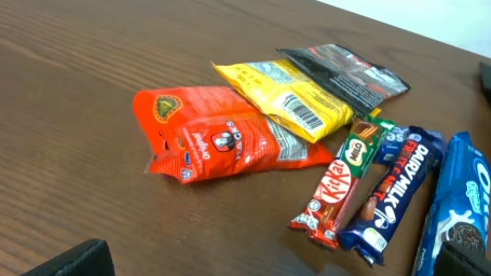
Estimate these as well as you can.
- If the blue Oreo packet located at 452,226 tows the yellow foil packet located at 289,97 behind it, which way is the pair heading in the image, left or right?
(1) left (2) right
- (2) right
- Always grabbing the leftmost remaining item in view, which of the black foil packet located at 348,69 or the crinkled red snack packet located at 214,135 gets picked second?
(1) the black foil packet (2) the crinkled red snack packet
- (1) the black foil packet
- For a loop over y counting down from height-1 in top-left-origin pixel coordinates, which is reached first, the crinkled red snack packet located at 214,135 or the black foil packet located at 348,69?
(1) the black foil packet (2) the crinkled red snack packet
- (2) the crinkled red snack packet
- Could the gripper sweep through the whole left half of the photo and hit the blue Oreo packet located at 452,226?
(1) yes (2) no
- (2) no
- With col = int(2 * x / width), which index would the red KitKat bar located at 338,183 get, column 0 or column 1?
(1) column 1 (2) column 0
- (1) column 1
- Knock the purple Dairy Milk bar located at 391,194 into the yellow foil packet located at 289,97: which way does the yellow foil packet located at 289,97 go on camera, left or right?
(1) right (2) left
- (2) left
